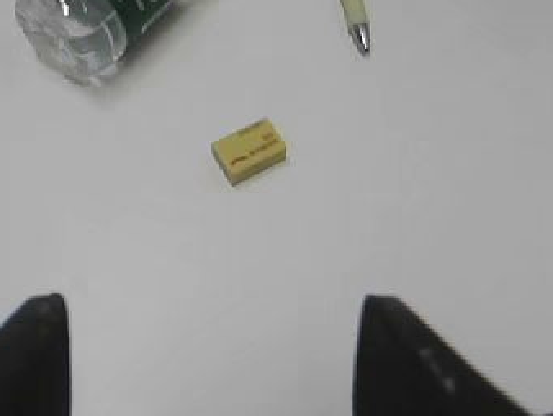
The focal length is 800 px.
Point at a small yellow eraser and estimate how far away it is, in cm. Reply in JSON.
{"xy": [252, 149], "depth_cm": 39.2}
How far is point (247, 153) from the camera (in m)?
0.39
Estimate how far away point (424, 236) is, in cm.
37.6
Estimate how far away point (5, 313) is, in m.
0.36
